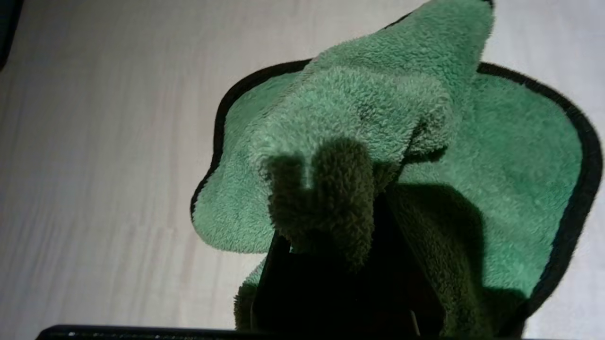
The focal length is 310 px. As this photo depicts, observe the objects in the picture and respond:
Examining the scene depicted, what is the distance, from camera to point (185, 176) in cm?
19.0

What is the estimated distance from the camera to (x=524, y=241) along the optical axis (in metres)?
0.13

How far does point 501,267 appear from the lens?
131mm

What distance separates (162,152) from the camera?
0.653 feet

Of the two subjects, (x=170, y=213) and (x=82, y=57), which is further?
(x=82, y=57)

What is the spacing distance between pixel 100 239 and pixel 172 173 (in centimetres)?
6.6

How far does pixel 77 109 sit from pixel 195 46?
4.21 inches

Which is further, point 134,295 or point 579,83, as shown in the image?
point 134,295

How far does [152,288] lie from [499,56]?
0.23m

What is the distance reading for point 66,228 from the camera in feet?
0.69

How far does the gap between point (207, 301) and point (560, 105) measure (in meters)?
0.20

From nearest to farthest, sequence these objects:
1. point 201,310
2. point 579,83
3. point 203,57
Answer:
1. point 579,83
2. point 201,310
3. point 203,57

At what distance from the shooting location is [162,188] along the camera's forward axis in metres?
0.19

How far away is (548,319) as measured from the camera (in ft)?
0.41

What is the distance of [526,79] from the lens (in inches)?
5.66

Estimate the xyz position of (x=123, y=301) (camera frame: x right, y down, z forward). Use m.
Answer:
(-0.110, 0.077, 0.186)

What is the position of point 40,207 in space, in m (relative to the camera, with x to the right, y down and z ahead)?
(-0.191, 0.024, 0.221)

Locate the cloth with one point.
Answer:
(359,114)
